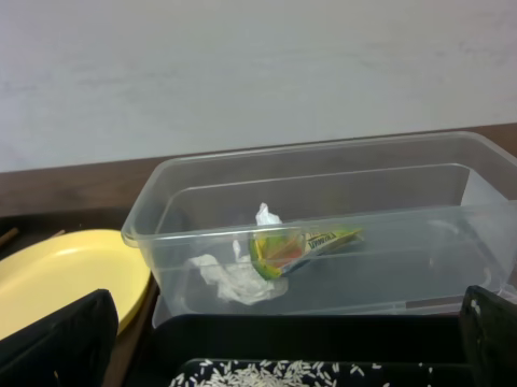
Figure out whether the yellow plate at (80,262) lies left or right of the hand.
=> left
distance camera the yellow plate
In centimetres, please. Number only.
=> 38.1
